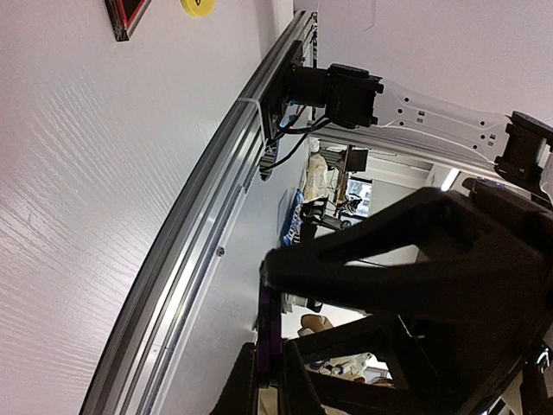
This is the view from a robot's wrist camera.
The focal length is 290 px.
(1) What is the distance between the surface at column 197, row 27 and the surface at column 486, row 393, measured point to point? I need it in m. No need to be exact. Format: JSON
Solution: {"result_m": 0.29}
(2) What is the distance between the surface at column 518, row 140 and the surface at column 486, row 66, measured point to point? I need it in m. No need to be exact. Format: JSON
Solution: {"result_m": 0.27}
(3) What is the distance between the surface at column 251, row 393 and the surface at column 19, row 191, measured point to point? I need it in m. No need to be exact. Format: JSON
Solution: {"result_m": 0.13}
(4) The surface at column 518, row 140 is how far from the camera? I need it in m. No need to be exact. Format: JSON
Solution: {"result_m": 0.28}
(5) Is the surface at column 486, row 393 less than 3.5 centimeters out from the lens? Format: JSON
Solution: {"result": false}
